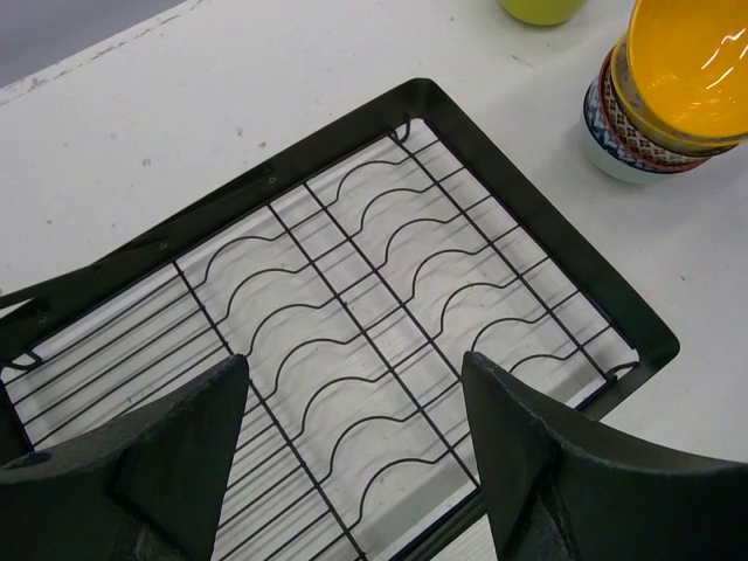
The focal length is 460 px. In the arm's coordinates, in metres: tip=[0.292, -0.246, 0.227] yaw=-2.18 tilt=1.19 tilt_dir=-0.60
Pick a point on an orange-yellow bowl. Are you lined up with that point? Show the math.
Orange-yellow bowl: pixel (686, 43)
Where the gripper would land if lowered vertically: (369, 410)
Gap right in the image ≈ 0.219 m
Gap up in the image ≈ 0.235 m
Image right, in the arm's axes = (cos(yaw), sin(yaw)) = (cos(-2.18), sin(-2.18)) = (-0.572, -0.820)
Image up, in the arm's axes = (-sin(yaw), cos(yaw)) = (0.820, -0.572)
Move = gap right × image right + gap up × image up = 0.219 × (-0.572, -0.820) + 0.235 × (0.820, -0.572) = (0.067, -0.314) m
Target = tip + move = (0.292, -0.246) + (0.067, -0.314) = (0.359, -0.560) m
Length of the move = √(0.067² + (-0.314)²) = 0.321 m
Lined up (within 0.02 m)? 0.321 ≥ 0.02, so no
